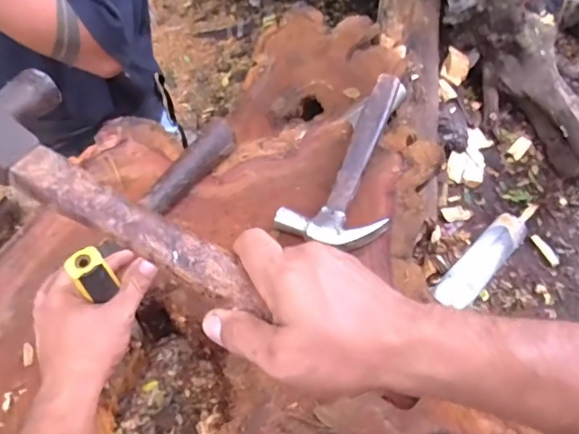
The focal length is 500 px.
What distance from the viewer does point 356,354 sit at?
10.69 inches

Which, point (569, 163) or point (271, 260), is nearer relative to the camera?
point (271, 260)

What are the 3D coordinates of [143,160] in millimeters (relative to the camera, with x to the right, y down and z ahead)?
(-199, -77, 685)

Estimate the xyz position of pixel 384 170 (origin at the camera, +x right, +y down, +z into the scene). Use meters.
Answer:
(0.127, -0.062, 0.663)

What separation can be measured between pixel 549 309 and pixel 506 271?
6.39 inches

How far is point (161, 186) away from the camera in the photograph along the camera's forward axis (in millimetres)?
624

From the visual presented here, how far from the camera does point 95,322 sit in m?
0.44

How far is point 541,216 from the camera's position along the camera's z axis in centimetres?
165.3

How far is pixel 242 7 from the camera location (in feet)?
6.99

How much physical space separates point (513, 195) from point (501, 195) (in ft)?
0.14

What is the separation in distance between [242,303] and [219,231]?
0.32 meters

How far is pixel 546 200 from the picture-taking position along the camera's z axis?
5.564 ft

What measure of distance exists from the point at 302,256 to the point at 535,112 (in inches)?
65.96

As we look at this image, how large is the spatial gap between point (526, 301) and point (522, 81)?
75.2 centimetres

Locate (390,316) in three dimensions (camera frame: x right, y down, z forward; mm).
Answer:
(58, 57, 286)

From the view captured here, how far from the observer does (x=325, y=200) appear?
631mm

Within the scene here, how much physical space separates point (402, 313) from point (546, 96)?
5.365 ft

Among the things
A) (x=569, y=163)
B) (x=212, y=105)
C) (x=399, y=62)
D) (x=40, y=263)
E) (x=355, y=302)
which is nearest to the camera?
(x=355, y=302)

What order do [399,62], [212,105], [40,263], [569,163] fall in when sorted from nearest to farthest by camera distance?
[40,263] < [399,62] < [569,163] < [212,105]

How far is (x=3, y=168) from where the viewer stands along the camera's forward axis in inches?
11.60

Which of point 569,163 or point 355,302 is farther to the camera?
point 569,163

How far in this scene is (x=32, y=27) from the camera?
0.58 metres

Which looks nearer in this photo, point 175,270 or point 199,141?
point 175,270
